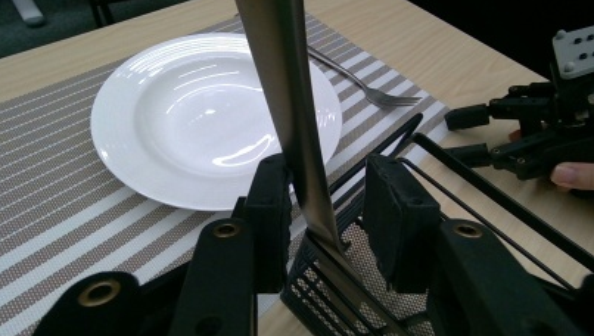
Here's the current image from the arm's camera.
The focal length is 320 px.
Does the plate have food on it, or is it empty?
The plate is empty.

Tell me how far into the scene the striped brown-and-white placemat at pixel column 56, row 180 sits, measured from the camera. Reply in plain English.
Maybe 261mm.

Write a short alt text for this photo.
Gripper holding metal utensil near a table setting

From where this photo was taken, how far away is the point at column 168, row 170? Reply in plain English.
250mm, roughly.

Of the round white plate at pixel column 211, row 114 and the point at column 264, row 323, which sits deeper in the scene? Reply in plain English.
The round white plate at pixel column 211, row 114 is deeper.

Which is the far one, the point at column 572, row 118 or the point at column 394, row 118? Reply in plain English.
The point at column 394, row 118 is farther.

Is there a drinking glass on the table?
No, none is visible

